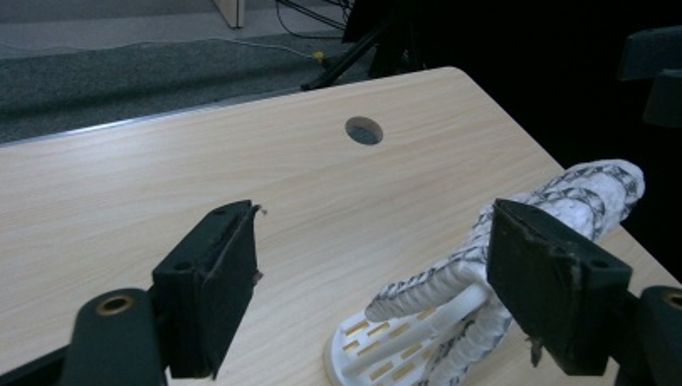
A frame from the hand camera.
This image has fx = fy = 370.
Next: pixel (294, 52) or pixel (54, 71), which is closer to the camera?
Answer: Pixel (54, 71)
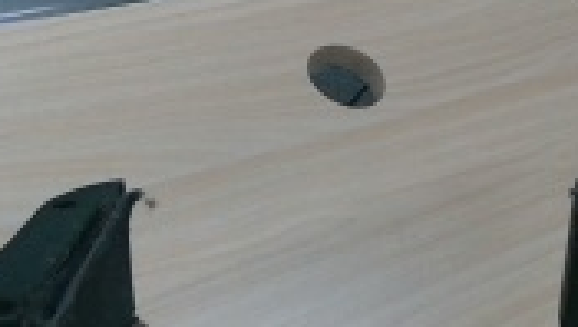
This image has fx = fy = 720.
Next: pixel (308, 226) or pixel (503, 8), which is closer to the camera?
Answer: Pixel (308, 226)
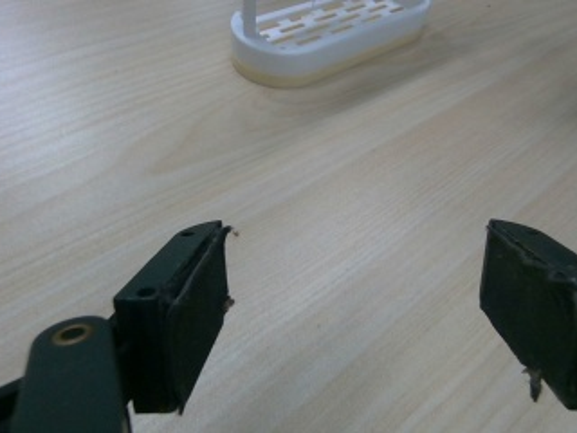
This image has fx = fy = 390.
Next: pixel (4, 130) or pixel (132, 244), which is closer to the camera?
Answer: Pixel (132, 244)
